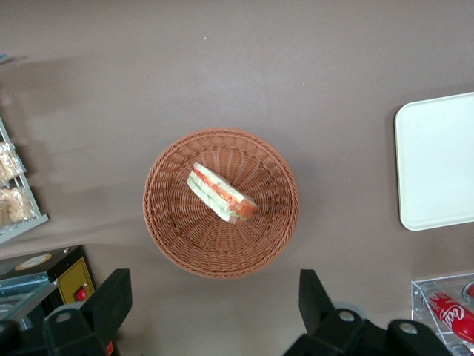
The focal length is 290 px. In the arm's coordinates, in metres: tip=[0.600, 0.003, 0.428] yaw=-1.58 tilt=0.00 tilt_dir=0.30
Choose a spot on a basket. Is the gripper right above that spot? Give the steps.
Basket: at (208, 246)
Spot straight below the gripper: (231, 174)
Error right in the image: about -0.051 m
Error up in the image: about -0.151 m
Image right, in the arm's axes = (cos(yaw), sin(yaw)) = (cos(-1.58), sin(-1.58)) = (-0.009, -1.000)
Image up, in the arm's axes = (-sin(yaw), cos(yaw)) = (1.000, -0.009)
Move = error right * image right + error up * image up = -0.051 * (-0.009, -1.000) + (-0.151) * (1.000, -0.009) = (-0.151, 0.052) m
Target = tip + move = (0.600, 0.003) + (-0.151, 0.052) = (0.449, 0.055) m
Length of the move = sqrt((-0.151)^2 + 0.052^2) = 0.160 m
Lined up (within 0.02 m)? 0.160 >= 0.02, so no
